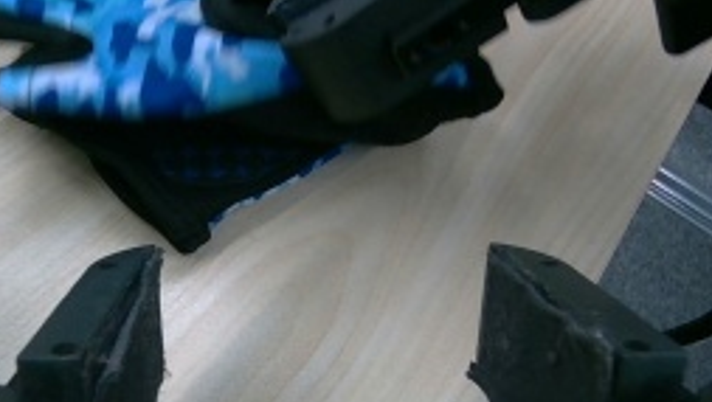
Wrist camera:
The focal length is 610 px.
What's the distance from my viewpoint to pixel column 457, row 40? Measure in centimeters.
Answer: 12.5 centimetres
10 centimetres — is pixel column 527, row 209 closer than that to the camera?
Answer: no
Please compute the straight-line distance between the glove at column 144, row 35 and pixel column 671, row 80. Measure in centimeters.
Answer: 19.9 centimetres
